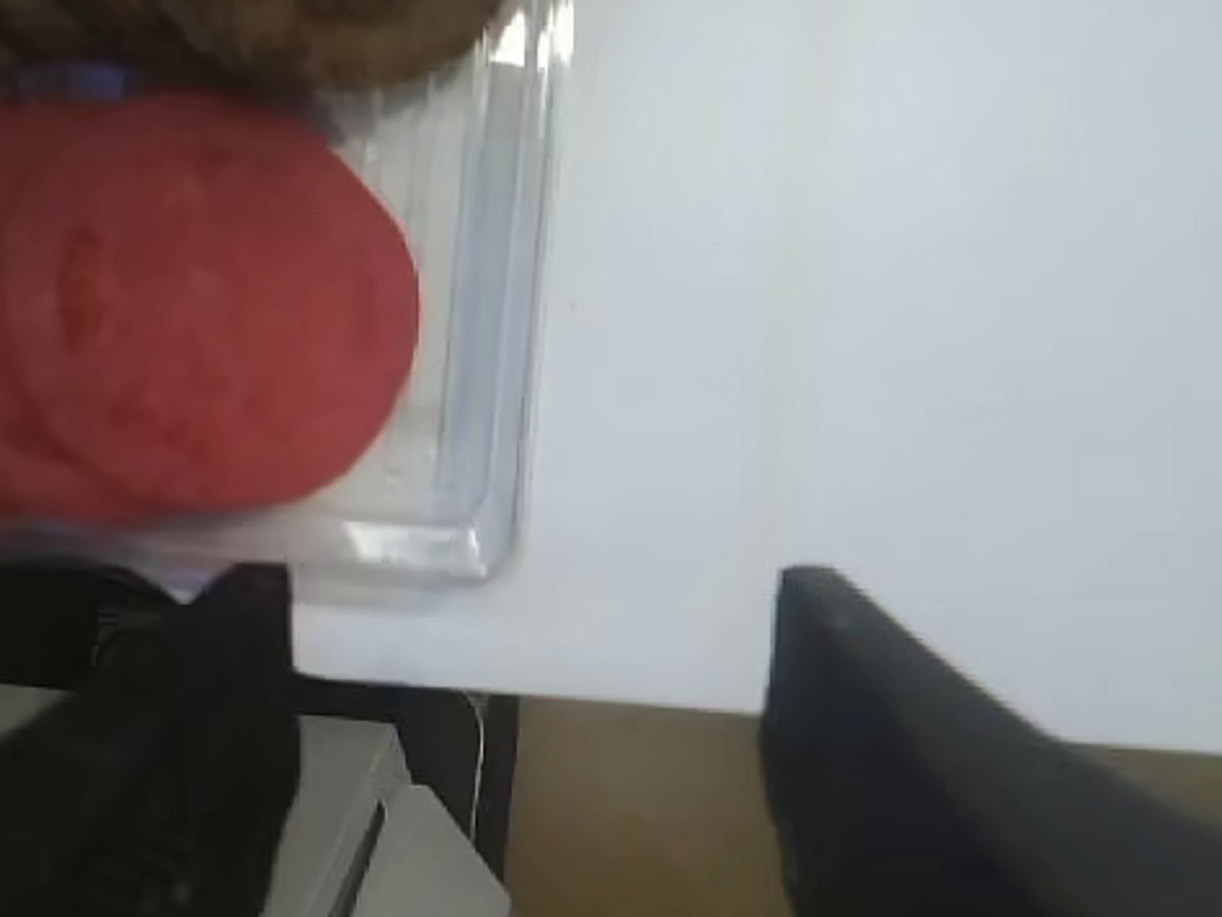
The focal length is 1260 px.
direct distance the red tomato slice at [213, 290]–the tray at [448, 148]: 6.3 centimeters
true width of the red tomato slice at [213, 290]: 7.6 centimeters
lens-to-red tomato slice at [213, 290] distance: 24.0 centimeters
the tray at [448, 148] depth value: 27.2 centimeters
